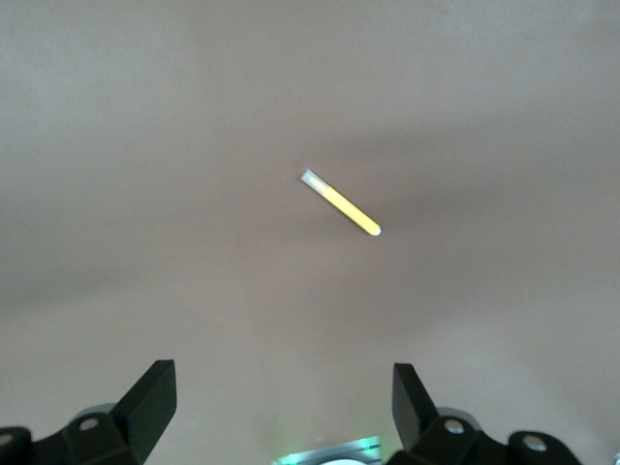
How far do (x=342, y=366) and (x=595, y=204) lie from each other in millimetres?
463

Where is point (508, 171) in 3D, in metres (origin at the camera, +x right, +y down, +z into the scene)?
(0.276, -0.087, 0.525)

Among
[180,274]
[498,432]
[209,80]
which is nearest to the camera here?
[209,80]

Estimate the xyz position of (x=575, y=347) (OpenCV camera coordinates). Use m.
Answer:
(0.474, 0.204, 0.668)

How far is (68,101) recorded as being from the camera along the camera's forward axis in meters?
0.412

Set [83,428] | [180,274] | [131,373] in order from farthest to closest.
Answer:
[131,373], [180,274], [83,428]

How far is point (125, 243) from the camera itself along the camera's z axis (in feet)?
1.568

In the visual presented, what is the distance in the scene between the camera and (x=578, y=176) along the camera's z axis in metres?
0.545

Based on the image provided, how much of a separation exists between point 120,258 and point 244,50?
300 mm

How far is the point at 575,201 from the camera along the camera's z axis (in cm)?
55.9

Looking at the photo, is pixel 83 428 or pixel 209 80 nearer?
pixel 83 428

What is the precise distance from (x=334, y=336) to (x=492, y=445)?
48.6 cm

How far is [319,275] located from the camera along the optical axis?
53.7 cm

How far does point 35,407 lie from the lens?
541 mm

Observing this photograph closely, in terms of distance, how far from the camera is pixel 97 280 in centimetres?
48.9

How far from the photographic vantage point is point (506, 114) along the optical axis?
1.623ft

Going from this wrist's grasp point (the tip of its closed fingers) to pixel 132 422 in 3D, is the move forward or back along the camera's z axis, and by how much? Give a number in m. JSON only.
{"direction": "back", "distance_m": 0.050}

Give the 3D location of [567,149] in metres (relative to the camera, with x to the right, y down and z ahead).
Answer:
(0.361, -0.120, 0.527)

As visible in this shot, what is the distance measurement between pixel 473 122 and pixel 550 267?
28.3 cm

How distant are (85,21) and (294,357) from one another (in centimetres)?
50.3

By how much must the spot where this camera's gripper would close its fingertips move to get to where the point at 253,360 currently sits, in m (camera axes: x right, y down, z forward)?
(-0.079, 0.134, 0.407)

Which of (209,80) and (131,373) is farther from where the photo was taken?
(131,373)

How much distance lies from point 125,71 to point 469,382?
700 mm

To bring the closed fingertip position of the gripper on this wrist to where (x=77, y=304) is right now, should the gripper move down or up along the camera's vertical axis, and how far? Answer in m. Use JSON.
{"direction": "down", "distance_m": 0.035}

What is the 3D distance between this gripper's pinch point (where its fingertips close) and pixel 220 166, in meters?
0.347

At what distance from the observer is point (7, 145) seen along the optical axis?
16.45 inches

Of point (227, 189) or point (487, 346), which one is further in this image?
point (487, 346)
